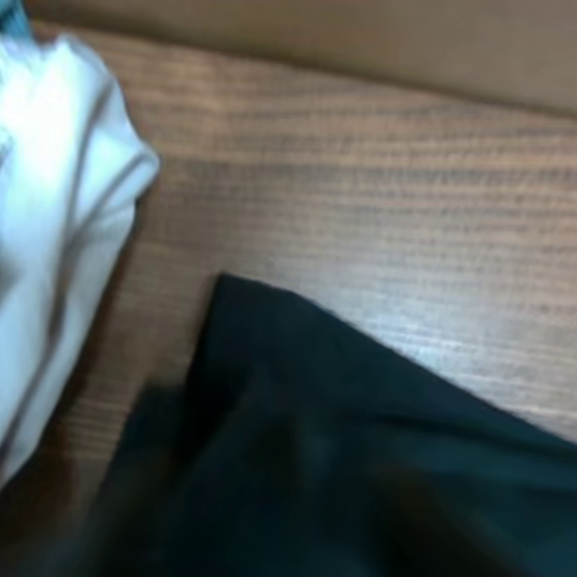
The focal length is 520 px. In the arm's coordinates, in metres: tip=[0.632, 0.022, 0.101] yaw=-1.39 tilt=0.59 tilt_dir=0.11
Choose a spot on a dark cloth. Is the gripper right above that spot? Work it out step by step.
Dark cloth: at (322, 464)
Spot straight below the gripper: (259, 417)
Error right in the picture ~ 0.023 m
Error up in the picture ~ -0.016 m
Picture right, in the arm's axes = (cos(yaw), sin(yaw)) = (cos(-1.39), sin(-1.39)) = (0.180, -0.984)
Picture up, in the arm's axes = (-sin(yaw), cos(yaw)) = (0.984, 0.180)
Move = error right * picture right + error up * picture up = 0.023 * (0.180, -0.984) + (-0.016) * (0.984, 0.180) = (-0.012, -0.026) m
Goal = tip + move = (0.632, 0.022) + (-0.012, -0.026) = (0.620, -0.004) m
Distance to move = sqrt((-0.012)**2 + (-0.026)**2) = 0.029 m
Lined up (within 0.02 m)? 0.029 >= 0.02, so no
